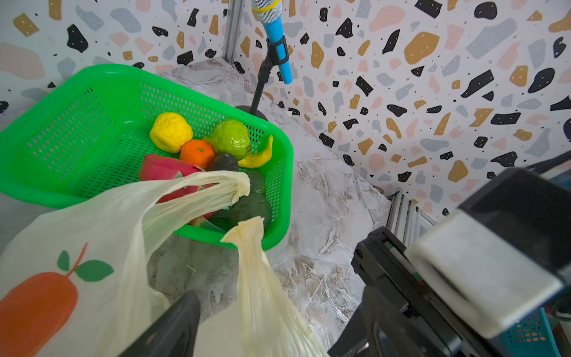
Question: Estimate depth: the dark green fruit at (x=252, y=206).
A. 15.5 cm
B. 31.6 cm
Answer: B.

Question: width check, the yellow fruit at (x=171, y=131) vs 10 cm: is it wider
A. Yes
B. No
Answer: B.

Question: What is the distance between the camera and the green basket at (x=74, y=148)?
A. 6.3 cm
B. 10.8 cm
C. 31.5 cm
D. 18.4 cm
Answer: C.

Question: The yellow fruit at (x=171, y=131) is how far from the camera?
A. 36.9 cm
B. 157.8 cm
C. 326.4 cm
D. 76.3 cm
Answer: A.

